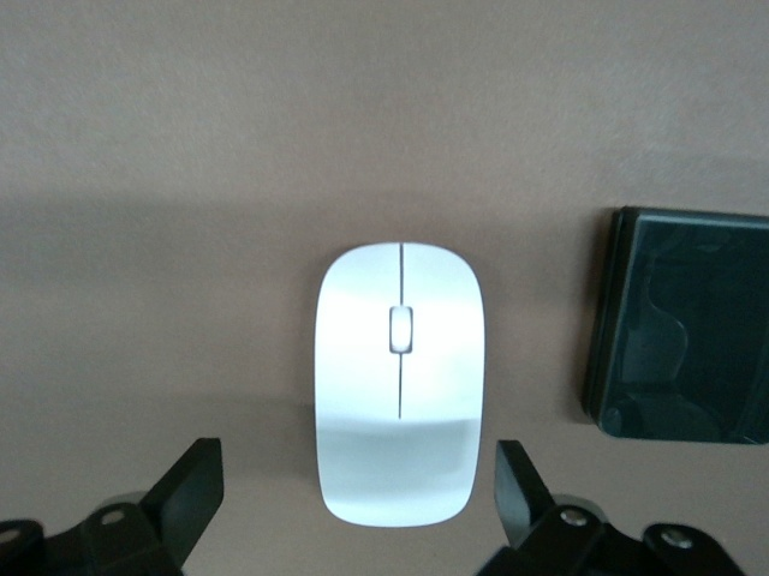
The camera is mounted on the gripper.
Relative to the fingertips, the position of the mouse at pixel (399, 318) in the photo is higher.
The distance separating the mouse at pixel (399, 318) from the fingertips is 5.9 cm.
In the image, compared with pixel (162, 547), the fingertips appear higher.
